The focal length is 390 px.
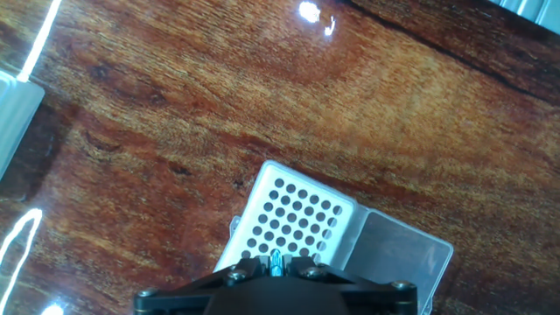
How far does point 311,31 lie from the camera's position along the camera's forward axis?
0.377 m

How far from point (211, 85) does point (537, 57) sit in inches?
12.50

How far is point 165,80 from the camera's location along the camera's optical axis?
371 millimetres

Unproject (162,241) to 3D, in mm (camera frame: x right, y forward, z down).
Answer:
(-113, 371, 82)

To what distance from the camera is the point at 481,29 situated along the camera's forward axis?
38.4cm

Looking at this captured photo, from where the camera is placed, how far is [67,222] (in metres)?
0.367

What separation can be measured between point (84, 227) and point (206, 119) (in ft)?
0.494

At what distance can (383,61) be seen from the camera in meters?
0.380

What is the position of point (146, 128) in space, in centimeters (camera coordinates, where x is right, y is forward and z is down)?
(-12.7, 37.1, -2.4)

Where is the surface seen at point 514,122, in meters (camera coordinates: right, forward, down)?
(0.225, 0.385, -0.031)

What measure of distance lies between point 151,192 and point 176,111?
0.079 m

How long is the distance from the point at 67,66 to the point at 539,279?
1.617 ft

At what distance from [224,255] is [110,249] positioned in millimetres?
122

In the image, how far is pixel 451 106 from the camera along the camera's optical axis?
1.255ft

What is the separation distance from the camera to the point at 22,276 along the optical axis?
14.39 inches

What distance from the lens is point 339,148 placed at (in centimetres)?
37.8

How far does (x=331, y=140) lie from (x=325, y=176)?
0.114ft

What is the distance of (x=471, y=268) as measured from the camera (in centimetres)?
38.3
